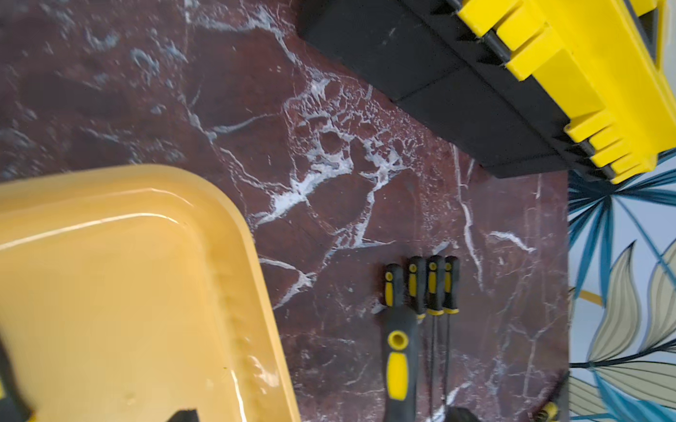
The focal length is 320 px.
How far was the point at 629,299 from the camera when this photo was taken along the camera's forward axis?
1.880ft

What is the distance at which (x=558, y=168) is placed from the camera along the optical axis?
0.39 m

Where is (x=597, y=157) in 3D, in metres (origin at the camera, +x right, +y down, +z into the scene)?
(0.237, -0.044, 0.315)

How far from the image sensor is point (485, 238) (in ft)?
1.46

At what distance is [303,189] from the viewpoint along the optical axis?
0.28 metres

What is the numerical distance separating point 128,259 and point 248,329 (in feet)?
0.28

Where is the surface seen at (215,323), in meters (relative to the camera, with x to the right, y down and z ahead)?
(-0.089, 0.076, 0.223)

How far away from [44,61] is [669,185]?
785 millimetres

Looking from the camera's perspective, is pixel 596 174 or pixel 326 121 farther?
pixel 596 174

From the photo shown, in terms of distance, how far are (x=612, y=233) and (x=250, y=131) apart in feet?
2.16

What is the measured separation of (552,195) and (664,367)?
1.013 feet

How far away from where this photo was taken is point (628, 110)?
0.932ft

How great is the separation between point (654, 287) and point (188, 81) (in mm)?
728

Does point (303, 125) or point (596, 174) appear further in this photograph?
point (596, 174)

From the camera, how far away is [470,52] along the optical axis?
9.55 inches

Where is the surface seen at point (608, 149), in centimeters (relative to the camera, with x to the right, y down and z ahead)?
(24.1, -5.0, 30.9)

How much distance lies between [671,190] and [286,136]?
2.065ft

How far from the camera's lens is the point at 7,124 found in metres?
0.17

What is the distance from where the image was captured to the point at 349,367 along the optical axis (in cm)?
29.7

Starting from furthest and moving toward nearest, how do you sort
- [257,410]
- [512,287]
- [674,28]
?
[512,287] → [674,28] → [257,410]

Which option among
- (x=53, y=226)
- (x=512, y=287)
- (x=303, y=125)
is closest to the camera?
(x=53, y=226)

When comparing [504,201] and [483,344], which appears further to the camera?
[504,201]

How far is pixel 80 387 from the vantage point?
0.572ft
